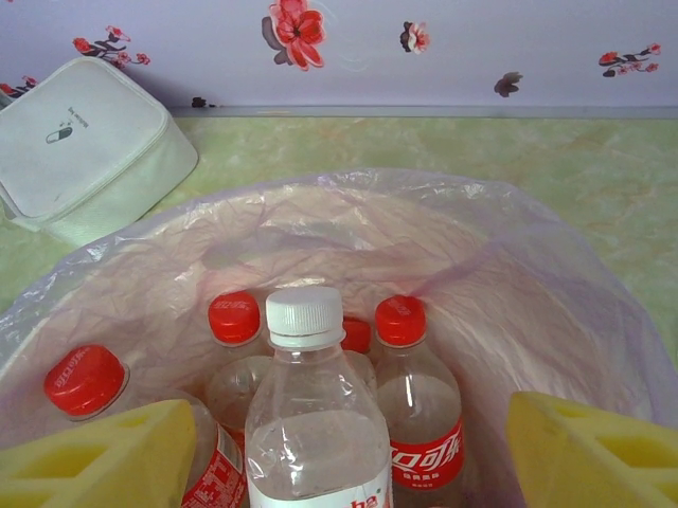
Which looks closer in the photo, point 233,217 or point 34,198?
point 233,217

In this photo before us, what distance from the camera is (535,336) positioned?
189 millimetres

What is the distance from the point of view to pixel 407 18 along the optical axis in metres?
0.50

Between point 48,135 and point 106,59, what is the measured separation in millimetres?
166

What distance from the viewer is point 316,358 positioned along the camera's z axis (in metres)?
0.17

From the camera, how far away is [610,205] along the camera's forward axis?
0.48 metres

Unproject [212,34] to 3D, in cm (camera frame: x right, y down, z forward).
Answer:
(-18.0, -30.6, 56.7)

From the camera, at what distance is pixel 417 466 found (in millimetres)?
259

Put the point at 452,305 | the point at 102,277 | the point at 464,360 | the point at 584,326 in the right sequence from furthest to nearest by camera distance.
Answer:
the point at 464,360 > the point at 452,305 > the point at 102,277 > the point at 584,326

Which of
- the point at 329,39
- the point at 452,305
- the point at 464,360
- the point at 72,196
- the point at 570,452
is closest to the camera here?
the point at 570,452

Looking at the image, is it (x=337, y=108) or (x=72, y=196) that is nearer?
(x=72, y=196)

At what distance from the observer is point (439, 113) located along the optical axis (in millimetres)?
589

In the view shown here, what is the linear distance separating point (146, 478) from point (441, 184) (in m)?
0.14

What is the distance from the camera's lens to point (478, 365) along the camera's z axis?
24.4cm

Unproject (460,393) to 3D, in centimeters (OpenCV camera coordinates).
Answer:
(7.8, 9.2, 27.3)

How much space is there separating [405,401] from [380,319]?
53 millimetres

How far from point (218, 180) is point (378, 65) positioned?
0.28 m

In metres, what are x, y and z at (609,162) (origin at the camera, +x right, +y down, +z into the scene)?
(0.333, -0.115, 0.507)

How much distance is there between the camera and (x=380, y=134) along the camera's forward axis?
585mm

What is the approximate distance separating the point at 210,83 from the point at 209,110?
0.05 metres

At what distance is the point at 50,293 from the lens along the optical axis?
0.17 metres

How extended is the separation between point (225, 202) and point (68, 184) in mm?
438

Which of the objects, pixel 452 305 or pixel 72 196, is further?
pixel 72 196
